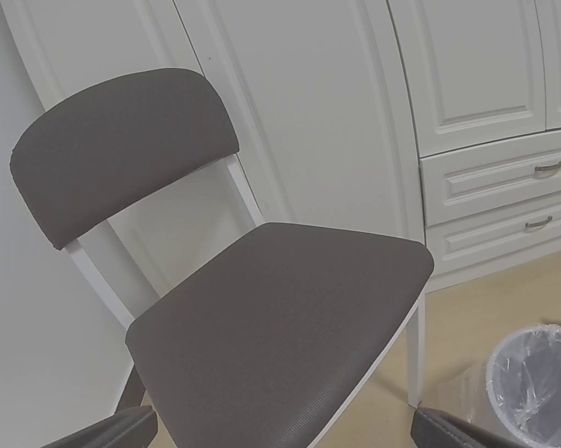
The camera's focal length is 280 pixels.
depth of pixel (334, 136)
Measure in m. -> ~0.617 m
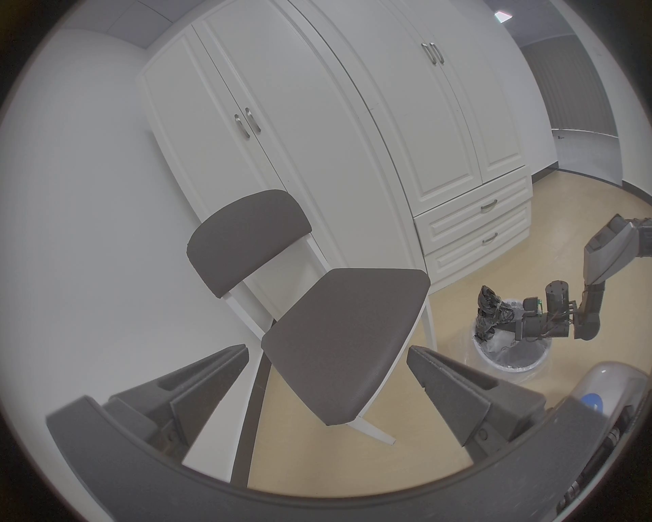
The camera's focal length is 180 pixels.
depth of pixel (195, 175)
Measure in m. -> ~0.573 m
